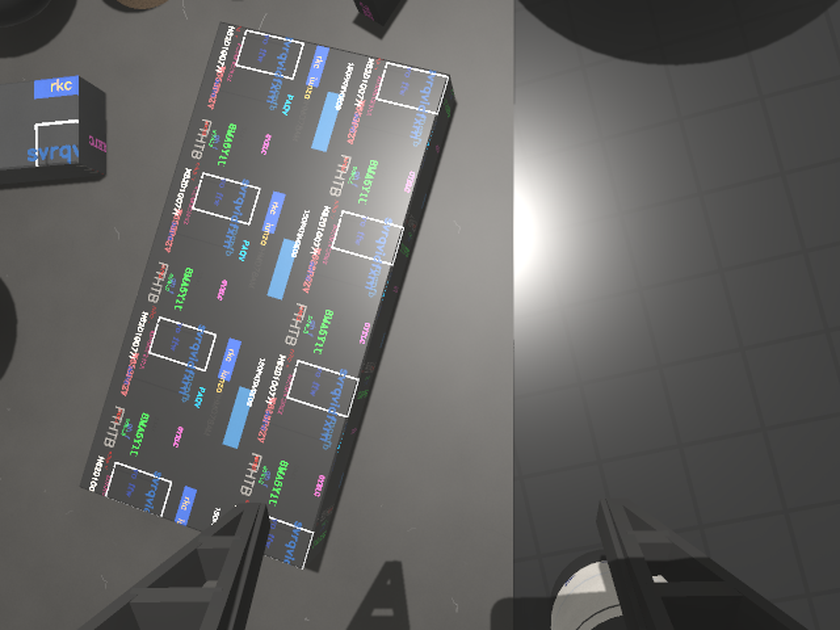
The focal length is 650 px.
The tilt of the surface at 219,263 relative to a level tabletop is 0 degrees.
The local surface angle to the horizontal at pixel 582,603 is 90 degrees.
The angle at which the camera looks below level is 81 degrees.
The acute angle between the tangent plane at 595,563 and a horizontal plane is 90 degrees.
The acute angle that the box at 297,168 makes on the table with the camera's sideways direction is 73 degrees.
